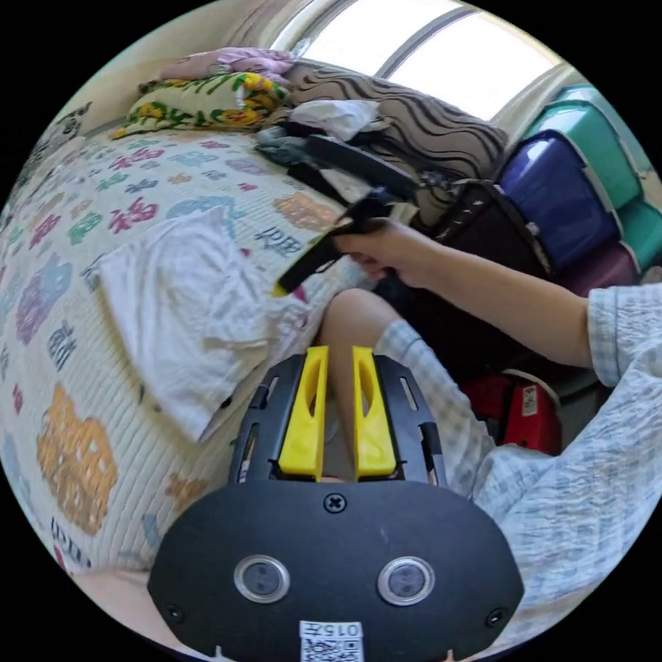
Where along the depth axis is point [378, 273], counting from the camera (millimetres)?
242 millimetres
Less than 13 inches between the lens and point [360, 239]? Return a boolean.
True
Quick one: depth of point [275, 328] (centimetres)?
26.6 centimetres
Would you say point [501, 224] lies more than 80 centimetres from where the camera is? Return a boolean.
False
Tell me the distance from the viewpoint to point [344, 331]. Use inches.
11.5 inches
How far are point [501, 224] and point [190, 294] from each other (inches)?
25.8 inches
